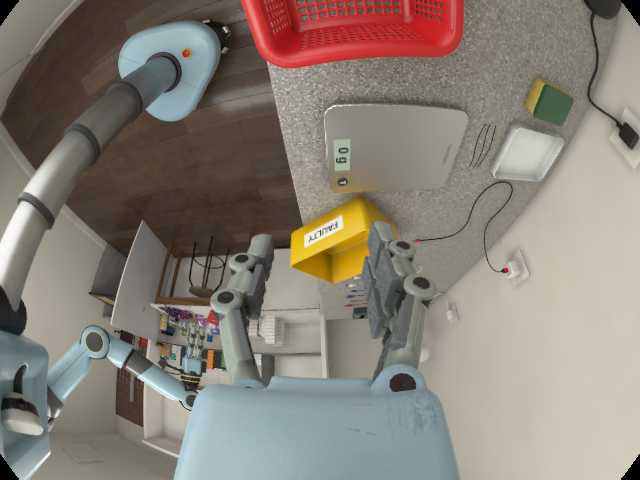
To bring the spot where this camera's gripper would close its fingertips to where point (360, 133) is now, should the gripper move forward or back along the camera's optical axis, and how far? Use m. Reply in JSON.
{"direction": "forward", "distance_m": 0.153}

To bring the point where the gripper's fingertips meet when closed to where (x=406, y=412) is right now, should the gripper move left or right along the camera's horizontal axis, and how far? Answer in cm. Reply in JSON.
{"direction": "right", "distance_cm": 2.1}

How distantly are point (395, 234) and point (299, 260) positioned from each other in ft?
0.70

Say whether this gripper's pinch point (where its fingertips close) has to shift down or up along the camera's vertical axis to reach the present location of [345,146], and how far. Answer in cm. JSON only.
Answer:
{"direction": "up", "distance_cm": 14.6}

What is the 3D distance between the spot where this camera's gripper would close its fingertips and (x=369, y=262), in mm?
33

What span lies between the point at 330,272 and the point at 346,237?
0.21 meters

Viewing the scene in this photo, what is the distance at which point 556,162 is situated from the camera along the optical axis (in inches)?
12.46

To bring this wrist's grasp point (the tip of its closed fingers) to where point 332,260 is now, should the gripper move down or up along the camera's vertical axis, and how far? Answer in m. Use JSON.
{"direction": "down", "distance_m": 0.045}

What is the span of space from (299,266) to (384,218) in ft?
0.70

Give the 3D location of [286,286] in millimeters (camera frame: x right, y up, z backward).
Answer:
(-302, -419, -2044)

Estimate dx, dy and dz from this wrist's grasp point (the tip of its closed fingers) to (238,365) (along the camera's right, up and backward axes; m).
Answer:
(-0.028, -0.034, 0.076)

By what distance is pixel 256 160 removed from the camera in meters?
1.42

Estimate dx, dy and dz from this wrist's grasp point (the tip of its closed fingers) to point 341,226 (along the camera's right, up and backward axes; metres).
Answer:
(0.040, 0.034, -0.280)

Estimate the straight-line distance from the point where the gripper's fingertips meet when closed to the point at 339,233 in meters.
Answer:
0.28

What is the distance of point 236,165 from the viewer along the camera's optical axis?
1.44 meters

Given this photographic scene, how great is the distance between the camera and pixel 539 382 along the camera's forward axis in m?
0.34

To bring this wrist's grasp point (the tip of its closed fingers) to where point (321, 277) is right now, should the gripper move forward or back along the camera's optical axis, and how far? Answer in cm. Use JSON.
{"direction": "forward", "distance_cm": 41.3}

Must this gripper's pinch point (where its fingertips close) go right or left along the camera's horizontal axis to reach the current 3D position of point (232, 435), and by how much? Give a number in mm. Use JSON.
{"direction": "left", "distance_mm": 19}

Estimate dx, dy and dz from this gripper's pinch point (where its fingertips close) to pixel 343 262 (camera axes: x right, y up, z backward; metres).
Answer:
(0.060, -0.048, -0.440)

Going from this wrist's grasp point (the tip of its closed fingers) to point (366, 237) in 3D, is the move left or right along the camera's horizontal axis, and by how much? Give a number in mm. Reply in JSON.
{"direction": "right", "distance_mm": 113}
